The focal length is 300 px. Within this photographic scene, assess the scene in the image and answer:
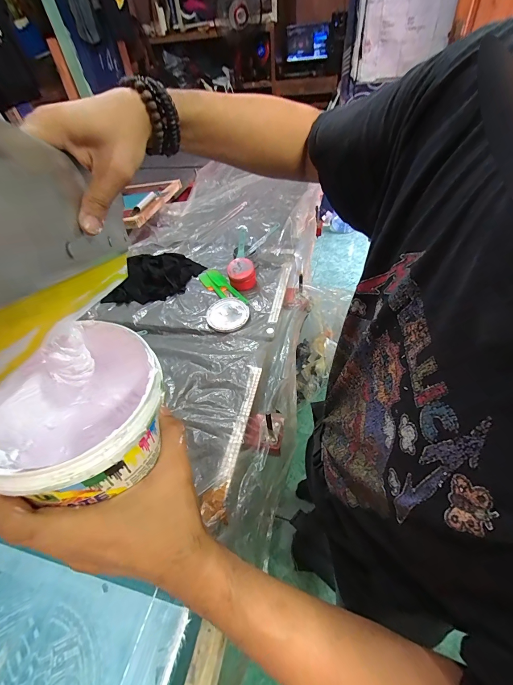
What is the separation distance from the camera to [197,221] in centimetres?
144.6

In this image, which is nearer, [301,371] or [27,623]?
[27,623]

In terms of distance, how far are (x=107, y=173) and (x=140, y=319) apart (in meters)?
0.756

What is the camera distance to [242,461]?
626 mm

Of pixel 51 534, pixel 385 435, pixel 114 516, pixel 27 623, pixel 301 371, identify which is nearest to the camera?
pixel 51 534

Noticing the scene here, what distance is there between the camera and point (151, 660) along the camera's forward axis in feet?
1.321

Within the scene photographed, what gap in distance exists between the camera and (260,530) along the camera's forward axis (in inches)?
23.84

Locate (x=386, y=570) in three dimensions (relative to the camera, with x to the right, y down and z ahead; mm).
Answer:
(121, 213, 284)

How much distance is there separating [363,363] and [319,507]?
25.0 cm

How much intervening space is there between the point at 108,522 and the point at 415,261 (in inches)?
11.38

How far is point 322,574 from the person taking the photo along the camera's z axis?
1.154 m

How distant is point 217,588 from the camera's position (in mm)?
222

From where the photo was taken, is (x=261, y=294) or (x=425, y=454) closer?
(x=425, y=454)

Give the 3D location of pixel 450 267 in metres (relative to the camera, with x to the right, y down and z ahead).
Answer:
(0.125, -0.049, 0.196)

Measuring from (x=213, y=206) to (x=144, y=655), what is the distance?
160.9 cm

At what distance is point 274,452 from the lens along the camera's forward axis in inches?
26.50

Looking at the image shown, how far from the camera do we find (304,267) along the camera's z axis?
1092 millimetres

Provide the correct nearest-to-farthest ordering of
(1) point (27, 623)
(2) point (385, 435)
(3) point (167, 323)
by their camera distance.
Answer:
(2) point (385, 435) → (1) point (27, 623) → (3) point (167, 323)

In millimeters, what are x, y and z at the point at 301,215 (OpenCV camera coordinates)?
(192, -540, 1288)

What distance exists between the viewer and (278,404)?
768 mm

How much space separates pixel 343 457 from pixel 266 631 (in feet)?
0.518

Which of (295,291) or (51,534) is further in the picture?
(295,291)

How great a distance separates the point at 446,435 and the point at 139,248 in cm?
128.1
